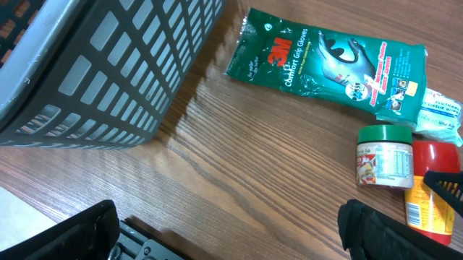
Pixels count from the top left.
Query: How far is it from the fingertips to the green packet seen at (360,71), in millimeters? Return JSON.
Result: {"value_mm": 361}
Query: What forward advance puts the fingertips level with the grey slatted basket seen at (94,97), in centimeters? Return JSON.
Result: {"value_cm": 10.4}
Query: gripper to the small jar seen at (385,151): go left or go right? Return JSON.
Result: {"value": "right"}
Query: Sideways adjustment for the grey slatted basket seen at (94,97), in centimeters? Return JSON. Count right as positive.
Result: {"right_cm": -10.7}
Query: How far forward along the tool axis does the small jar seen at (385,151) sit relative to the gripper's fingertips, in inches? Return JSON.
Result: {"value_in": 7.7}
